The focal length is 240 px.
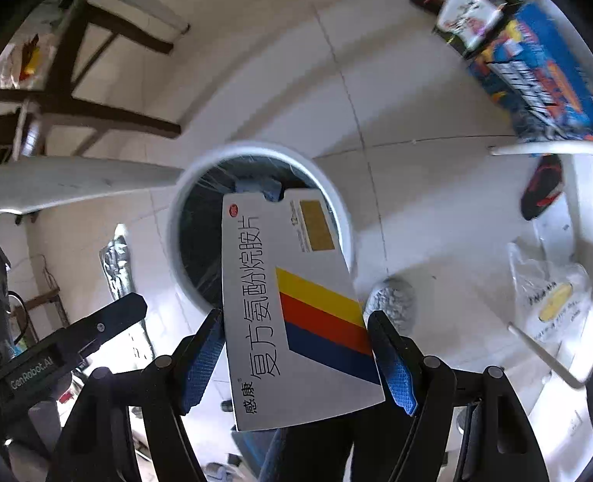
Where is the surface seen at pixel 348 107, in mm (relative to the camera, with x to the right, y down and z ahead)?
(112, -293, 453)

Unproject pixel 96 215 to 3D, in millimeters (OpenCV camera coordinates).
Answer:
(-790, -110, 690)

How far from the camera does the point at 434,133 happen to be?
419mm

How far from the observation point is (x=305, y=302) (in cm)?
11.2

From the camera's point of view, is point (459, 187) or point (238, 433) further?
point (238, 433)

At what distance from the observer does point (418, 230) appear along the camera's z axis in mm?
466

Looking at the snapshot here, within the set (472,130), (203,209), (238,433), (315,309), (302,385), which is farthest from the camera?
(238,433)

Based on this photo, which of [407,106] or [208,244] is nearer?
[208,244]

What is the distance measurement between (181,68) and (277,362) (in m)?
0.79

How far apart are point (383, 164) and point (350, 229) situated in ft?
0.97

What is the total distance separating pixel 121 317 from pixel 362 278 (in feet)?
1.56

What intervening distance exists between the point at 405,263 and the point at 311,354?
45.2 cm

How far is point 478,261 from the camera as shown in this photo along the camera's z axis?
1.442 feet

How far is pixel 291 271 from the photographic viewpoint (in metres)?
0.12

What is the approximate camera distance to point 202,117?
0.53 meters

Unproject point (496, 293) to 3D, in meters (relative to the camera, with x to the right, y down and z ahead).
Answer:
(0.513, 0.128, 0.436)

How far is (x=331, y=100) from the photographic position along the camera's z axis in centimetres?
45.7

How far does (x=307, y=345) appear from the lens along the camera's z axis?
0.326ft

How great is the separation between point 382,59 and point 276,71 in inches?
10.08

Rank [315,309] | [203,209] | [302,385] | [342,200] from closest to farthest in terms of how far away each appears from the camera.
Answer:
[302,385]
[315,309]
[342,200]
[203,209]

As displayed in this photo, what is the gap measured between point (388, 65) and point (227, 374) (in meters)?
0.98

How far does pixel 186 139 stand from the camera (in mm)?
548

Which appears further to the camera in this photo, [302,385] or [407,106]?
[407,106]
